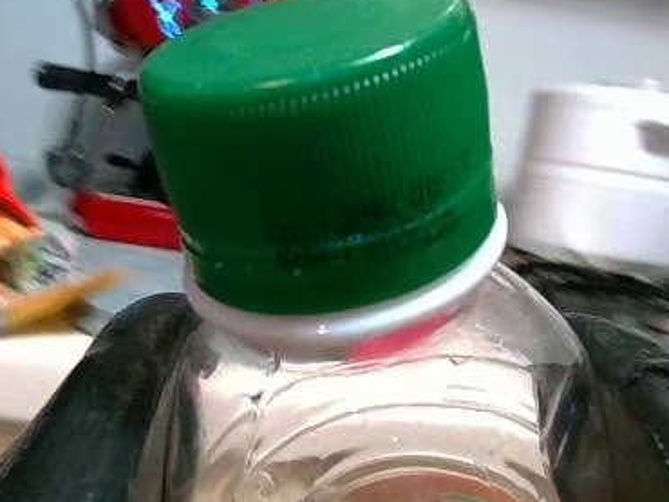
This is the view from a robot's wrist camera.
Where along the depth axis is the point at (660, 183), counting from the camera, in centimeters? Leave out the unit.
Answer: 68.2
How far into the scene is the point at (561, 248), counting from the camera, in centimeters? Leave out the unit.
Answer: 70.3
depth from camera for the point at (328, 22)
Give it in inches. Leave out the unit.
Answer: 2.6
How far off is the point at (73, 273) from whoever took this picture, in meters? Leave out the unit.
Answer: 0.373
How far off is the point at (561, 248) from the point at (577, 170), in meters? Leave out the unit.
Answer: 0.075
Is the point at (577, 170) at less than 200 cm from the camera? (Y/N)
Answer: Y
